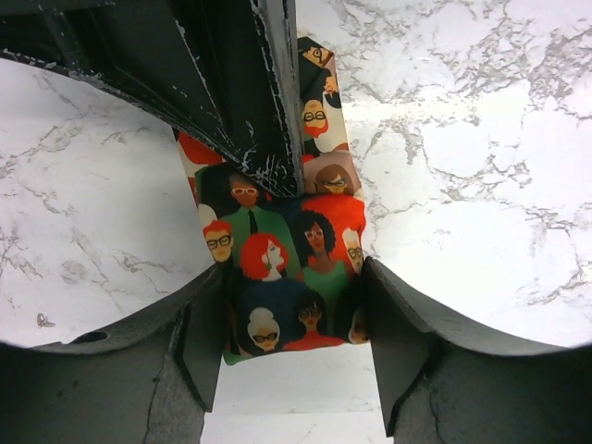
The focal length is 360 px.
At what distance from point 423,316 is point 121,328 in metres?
0.071

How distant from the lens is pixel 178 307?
0.095 meters

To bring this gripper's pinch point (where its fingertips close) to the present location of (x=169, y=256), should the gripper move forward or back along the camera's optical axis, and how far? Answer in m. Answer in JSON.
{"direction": "forward", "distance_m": 0.030}

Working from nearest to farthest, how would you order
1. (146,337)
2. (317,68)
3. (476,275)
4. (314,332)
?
1. (146,337)
2. (314,332)
3. (317,68)
4. (476,275)

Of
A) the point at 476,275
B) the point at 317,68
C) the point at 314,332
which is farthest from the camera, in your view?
the point at 476,275

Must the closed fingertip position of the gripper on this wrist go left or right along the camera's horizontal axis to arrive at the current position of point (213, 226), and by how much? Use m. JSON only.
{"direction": "left", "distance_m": 0.032}

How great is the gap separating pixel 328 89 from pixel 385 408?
0.124m

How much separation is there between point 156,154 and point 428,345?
14.7 cm

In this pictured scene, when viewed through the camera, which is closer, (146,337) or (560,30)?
(146,337)

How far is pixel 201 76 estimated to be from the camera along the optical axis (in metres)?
0.106

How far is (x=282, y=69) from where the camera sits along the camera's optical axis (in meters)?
0.102

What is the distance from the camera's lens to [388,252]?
0.580 feet

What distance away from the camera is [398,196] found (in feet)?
0.566

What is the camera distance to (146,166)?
0.173 metres

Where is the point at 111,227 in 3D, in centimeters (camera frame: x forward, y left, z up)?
(17.8, 9.4, -0.2)

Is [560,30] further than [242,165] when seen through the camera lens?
Yes

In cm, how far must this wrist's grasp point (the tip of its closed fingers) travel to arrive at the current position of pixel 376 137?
7.1

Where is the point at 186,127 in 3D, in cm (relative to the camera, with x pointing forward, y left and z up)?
(12.5, 4.0, 3.3)

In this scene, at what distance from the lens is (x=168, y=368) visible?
81mm

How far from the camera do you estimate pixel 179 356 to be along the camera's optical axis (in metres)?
0.088

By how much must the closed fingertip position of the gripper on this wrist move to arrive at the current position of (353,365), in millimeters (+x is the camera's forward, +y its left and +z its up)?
(37, -29, -55)

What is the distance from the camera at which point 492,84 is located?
164 mm

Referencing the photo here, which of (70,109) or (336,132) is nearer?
(336,132)

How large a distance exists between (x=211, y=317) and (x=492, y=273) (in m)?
0.137

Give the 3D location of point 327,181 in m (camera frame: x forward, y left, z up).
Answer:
(0.141, -0.010, 0.016)

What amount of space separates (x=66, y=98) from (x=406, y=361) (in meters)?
0.183

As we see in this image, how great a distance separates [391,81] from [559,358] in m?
0.147
